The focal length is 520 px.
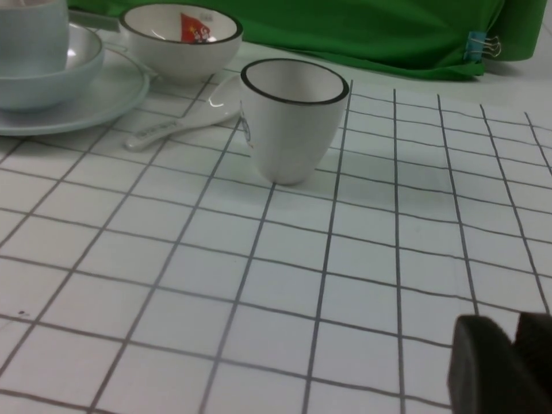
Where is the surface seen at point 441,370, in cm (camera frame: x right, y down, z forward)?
(9.0, 8.8, 27.6)

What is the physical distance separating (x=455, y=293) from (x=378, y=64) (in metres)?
0.366

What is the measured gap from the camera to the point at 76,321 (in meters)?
0.281

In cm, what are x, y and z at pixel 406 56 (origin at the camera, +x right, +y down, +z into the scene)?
(15.5, -18.0, 61.7)

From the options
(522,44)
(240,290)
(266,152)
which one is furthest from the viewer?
(522,44)

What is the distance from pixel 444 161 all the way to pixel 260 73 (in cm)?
18.4

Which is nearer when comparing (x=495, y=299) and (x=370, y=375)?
(x=370, y=375)

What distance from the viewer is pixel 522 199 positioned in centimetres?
41.9

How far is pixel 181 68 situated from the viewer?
48.6cm

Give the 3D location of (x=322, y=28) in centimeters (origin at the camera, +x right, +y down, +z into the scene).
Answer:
(5.5, -20.9, 61.4)

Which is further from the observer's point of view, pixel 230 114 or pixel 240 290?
pixel 230 114

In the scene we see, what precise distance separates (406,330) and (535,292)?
0.335 ft

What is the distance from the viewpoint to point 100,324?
0.281 meters

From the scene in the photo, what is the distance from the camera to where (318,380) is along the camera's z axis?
0.264m

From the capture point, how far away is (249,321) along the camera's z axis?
29.1 cm

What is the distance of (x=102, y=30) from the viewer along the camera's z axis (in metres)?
0.603

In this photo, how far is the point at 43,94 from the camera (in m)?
0.398

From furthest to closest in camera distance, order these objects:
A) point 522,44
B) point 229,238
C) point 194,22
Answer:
point 522,44
point 194,22
point 229,238

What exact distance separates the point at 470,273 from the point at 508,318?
1.58 inches

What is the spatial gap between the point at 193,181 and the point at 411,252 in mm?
168

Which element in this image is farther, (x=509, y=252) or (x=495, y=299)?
(x=509, y=252)

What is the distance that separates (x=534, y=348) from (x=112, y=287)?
251 mm

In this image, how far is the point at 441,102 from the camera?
1.833 ft
